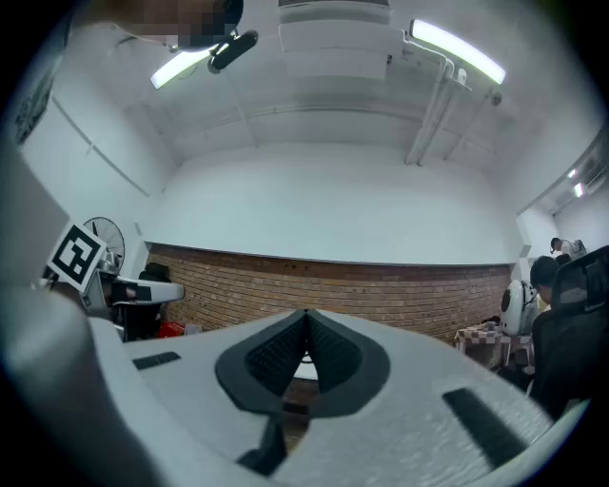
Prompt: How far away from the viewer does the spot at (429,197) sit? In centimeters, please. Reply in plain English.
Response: The distance between the lens and the spot at (429,197) is 134.7 centimeters.

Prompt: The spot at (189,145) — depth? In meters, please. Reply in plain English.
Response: The distance from the camera to the spot at (189,145) is 1.904 meters.

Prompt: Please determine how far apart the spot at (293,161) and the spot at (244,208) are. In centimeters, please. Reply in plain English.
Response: Between the spot at (293,161) and the spot at (244,208), the distance is 89.6 centimeters.

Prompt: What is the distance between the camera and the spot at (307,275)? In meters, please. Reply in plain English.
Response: The estimated depth of the spot at (307,275) from the camera is 1.302 meters.

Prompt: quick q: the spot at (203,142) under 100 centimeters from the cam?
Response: no

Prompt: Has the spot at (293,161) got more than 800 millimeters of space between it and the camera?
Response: yes

